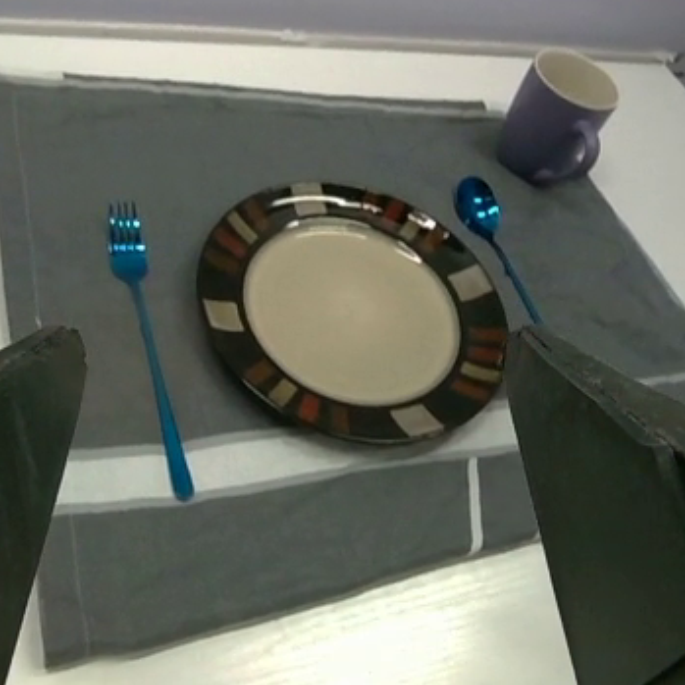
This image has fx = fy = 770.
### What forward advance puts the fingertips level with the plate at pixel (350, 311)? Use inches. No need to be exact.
9 inches forward.

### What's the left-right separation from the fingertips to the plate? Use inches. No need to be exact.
From here, 1 inch to the right.

